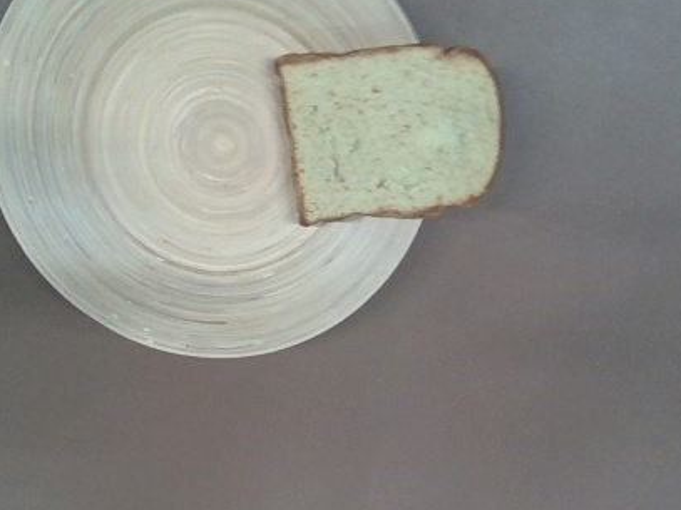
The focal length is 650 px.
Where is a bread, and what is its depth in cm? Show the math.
Pixel: (394, 126)
Edges: (291, 141), (501, 123)
Span in pixels = √((501 - 291)² + (141 - 123)²) = 211 px
Actual span ≈ 13.9 cm
Distance from the camera = focal length · actual span / span in pixels = 650 · 13.9 / 211 = 42.8 cm
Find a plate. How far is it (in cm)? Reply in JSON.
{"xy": [138, 141], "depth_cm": 45.9}
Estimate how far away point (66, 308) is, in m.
0.51
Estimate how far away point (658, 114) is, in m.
0.48
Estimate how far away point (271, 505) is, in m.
0.59
